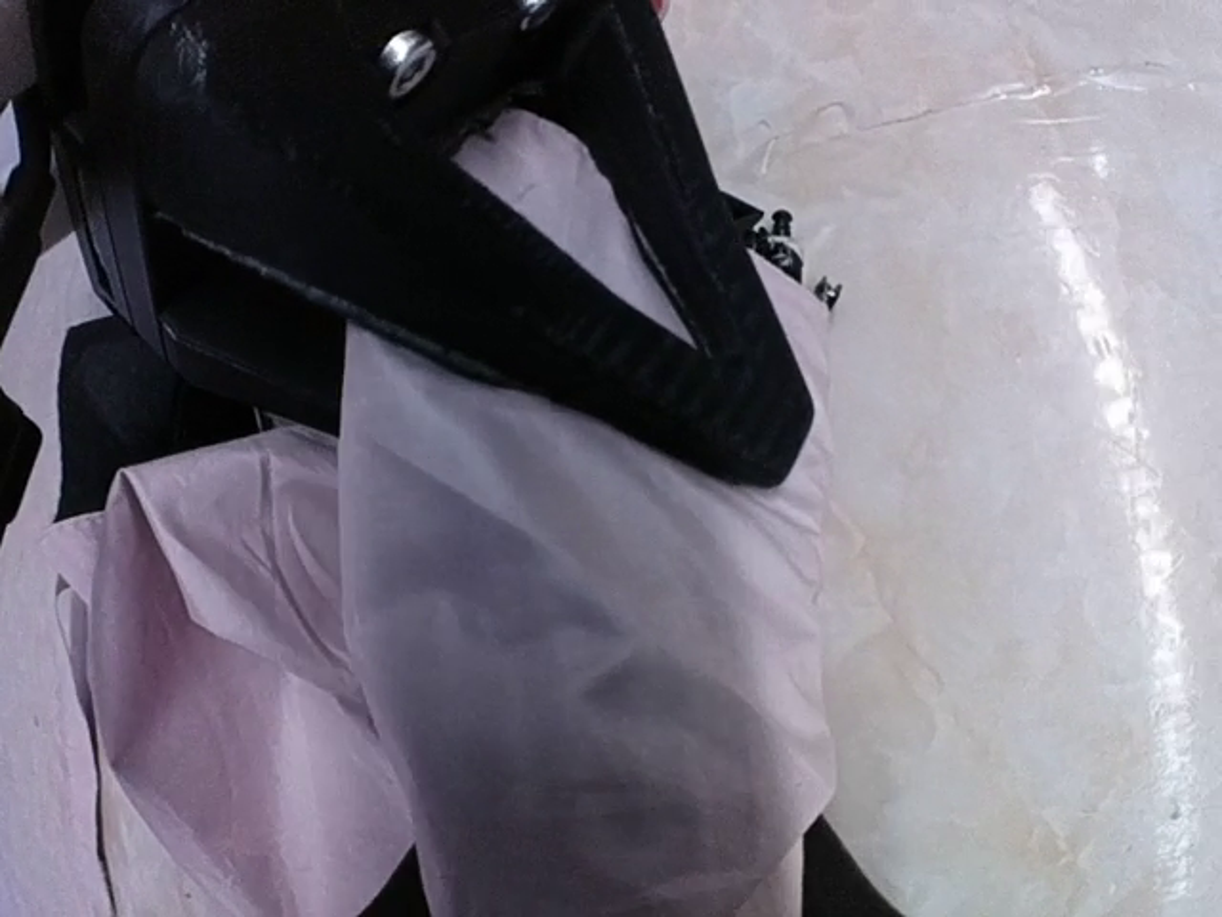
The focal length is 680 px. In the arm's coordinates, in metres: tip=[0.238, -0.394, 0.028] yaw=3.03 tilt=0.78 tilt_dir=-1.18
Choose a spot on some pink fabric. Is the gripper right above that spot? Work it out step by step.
Pink fabric: at (489, 635)
Where the gripper would land: (670, 764)
Offset right in the picture ≈ 0.006 m (measured parallel to the ground, though from here the point appears left of the landing spot)
Offset up in the picture ≈ 0.027 m
Picture right, in the arm's axes = (cos(yaw), sin(yaw)) = (cos(3.03), sin(3.03)) = (-0.994, 0.111)
Picture up, in the arm's axes = (-sin(yaw), cos(yaw)) = (-0.111, -0.994)
Move = offset right * picture right + offset up * picture up = 0.006 * (-0.994, 0.111) + 0.027 * (-0.111, -0.994) = (-0.009, -0.026) m
Goal = tip + move = (0.238, -0.394) + (-0.009, -0.026) = (0.229, -0.420) m
Length of the move = sqrt((-0.009)^2 + (-0.026)^2) = 0.028 m
Lined up (within 0.02 m)? 0.028 >= 0.02, so no
